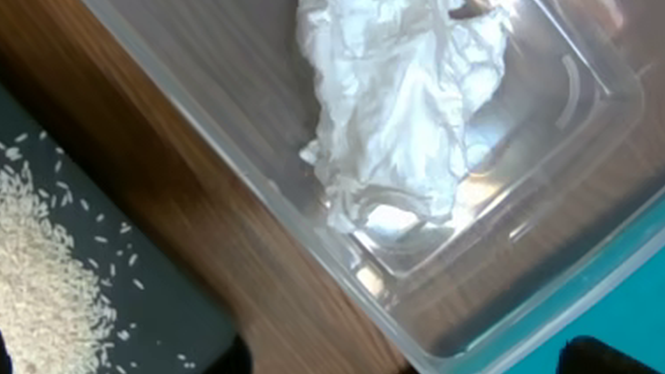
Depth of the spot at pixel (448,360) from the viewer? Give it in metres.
0.242 meters
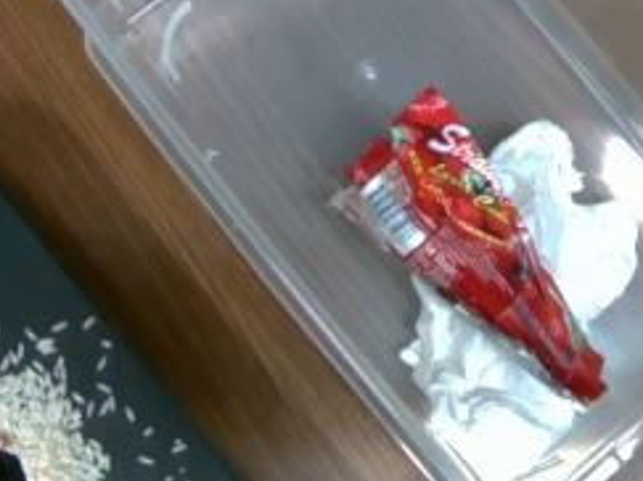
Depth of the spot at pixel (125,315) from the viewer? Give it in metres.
0.397 meters
